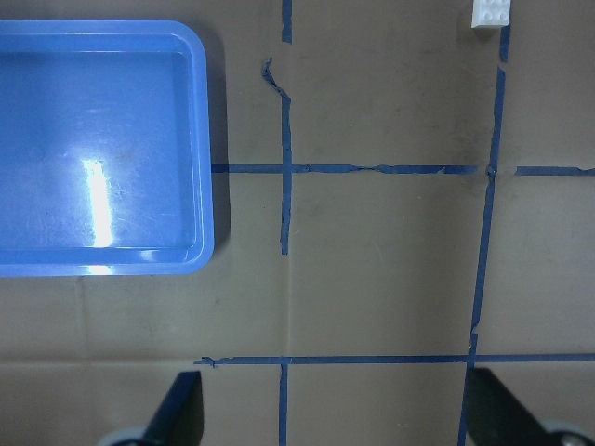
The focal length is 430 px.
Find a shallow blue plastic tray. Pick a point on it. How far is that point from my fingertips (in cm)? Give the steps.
Where the fingertips would meet: at (331, 378), depth ≈ 16.0 cm
Shallow blue plastic tray: at (106, 158), depth ≈ 48.3 cm
Ahead = object depth - fingertip depth = 48.3 - 16.0 = 32.3 cm
Right of the fingertips ≈ -22.7 cm
Down from the fingertips ≈ -13.0 cm
Total distance = √(ahead² + right² + down²) = √(32.3² + (-22.7)² + (-13.0)²) = 41.6 cm
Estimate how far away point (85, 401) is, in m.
0.549
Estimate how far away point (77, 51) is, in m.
0.458
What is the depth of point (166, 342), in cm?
53.4
